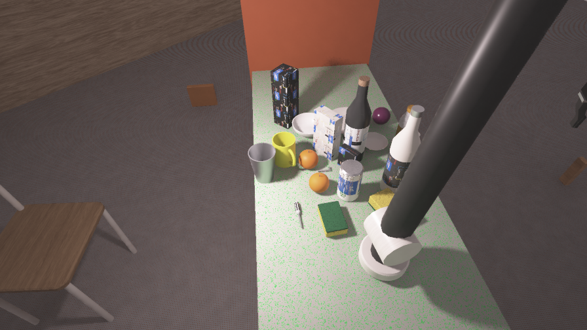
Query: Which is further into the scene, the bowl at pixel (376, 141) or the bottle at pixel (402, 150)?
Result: bowl
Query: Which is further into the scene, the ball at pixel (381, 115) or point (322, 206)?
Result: ball at pixel (381, 115)
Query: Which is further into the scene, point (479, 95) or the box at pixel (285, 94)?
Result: box at pixel (285, 94)
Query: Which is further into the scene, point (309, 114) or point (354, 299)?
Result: point (309, 114)
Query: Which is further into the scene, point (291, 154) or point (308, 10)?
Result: point (308, 10)
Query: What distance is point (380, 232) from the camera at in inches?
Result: 27.8
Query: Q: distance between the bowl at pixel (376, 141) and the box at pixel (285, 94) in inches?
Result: 14.5
